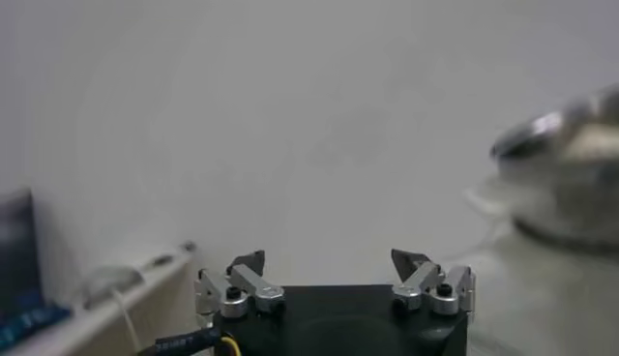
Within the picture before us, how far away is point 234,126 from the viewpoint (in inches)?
24.90

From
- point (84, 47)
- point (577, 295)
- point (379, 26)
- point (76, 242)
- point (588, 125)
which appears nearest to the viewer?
point (577, 295)

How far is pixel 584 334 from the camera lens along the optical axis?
10.56 inches

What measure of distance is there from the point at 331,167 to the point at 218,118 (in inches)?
9.65

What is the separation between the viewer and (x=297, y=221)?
64.3 cm

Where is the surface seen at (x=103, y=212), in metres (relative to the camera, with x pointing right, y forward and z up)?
(-0.448, 0.687, -0.063)

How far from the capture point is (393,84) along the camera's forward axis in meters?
0.592

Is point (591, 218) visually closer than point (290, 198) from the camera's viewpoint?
Yes

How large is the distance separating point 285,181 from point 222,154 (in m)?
0.138

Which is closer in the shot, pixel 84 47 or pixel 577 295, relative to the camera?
pixel 577 295

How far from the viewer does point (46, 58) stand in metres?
0.649

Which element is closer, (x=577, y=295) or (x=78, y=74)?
(x=577, y=295)

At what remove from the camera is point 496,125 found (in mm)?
581

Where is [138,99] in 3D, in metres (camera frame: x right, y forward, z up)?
(-0.348, 0.645, 0.171)

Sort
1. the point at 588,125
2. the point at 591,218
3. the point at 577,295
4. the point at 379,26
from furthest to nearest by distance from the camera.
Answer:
the point at 379,26 → the point at 588,125 → the point at 577,295 → the point at 591,218

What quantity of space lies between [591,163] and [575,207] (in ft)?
0.118

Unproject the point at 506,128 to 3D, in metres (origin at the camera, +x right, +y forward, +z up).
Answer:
(0.360, 0.580, 0.101)

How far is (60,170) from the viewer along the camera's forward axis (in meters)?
0.683

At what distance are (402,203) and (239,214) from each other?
1.074ft

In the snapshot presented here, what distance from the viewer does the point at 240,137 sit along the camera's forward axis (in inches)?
24.98

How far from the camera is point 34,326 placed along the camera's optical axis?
42.8 centimetres

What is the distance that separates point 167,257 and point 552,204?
24.08 inches

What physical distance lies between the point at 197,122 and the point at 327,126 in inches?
10.24
